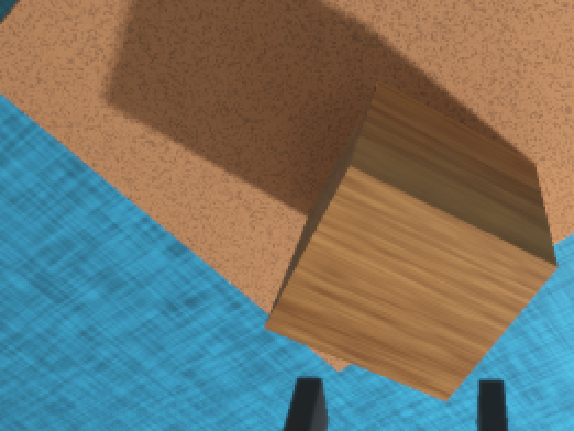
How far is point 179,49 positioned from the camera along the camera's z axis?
214 mm

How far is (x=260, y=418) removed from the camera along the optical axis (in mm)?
341

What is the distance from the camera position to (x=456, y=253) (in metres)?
0.16

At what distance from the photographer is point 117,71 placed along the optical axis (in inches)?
8.83

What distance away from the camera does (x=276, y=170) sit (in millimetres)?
230

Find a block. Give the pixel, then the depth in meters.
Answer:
(416, 249), 0.159 meters

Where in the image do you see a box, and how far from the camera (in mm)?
(293, 25), 200 mm

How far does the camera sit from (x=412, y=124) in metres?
0.18
